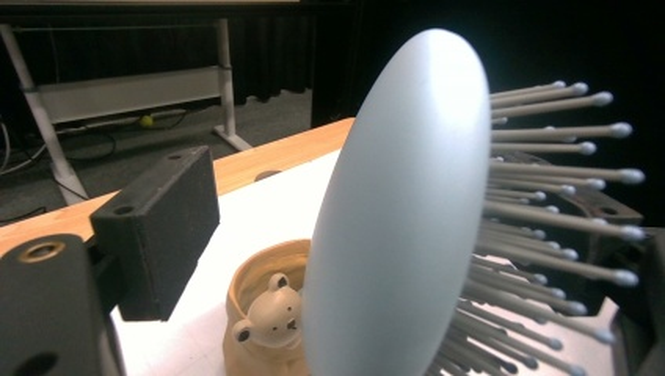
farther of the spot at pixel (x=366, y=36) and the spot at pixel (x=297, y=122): the spot at pixel (x=297, y=122)
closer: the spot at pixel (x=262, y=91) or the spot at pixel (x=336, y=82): the spot at pixel (x=336, y=82)
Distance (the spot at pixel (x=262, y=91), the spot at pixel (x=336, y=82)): 0.99 metres
